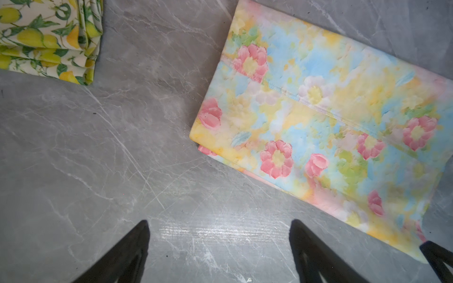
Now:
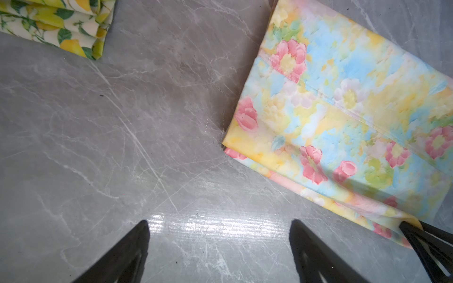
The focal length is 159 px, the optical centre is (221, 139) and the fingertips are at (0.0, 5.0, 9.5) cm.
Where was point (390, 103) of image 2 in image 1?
[358, 96]
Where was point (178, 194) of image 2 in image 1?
[164, 193]
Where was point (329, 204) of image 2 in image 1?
[306, 196]
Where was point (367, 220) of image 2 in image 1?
[348, 213]
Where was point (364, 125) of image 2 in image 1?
[331, 119]
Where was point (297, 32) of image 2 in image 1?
[256, 37]
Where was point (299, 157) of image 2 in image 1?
[260, 153]
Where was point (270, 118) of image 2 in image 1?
[236, 116]
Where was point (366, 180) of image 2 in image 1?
[340, 173]
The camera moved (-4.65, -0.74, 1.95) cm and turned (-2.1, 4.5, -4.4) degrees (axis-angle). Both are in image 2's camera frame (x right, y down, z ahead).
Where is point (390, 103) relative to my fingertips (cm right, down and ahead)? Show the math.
Same point in image 1: (358, 96)
Lens distortion: small
Without the rotation = (358, 96) rotated by (2.1, -4.5, 4.4) degrees = (342, 102)
Disparity in x = 342 - 390 = -48 px
Pixels from centre = 342 - 221 = 121 px
Depth = (focal length · move right - pixels from centre · move ahead) / disparity = (159 · (-4.65) - 121 · 1.95) / (-48) = (-739.35 - 235.95) / (-48) = -975.3 / (-48) = 20.3 cm
Right of the camera ≈ 21.6 cm
Down from the camera ≈ -4.3 cm
From the fingertips = (right, down, depth) - fingertips = (21.6, -4.3, 20.3) - (0.0, 5.0, 9.5) = (21.6, -9.3, 10.8) cm
Between the fingers? no
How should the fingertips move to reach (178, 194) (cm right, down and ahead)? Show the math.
Same point in image 1: (164, 193)
Lens distortion: small
Without the rotation = (164, 193) rotated by (2.1, -4.5, 4.4) degrees = (146, 183)
Disparity in x = 146 - 178 = -32 px
Pixels from centre = 146 - 221 = -75 px
Depth = (focal length · move right - pixels from centre · move ahead) / disparity = (159 · (-4.65) - (-75) · 1.95) / (-32) = (-739.35 - (-146.25)) / (-32) = -593.1 / (-32) = 18.5 cm
Right of the camera ≈ -5.0 cm
Down from the camera ≈ 6.0 cm
From the fingertips = (right, down, depth) - fingertips = (-5.0, 6.0, 18.5) - (0.0, 5.0, 9.5) = (-5.0, 1.0, 9.0) cm
Between the fingers? no
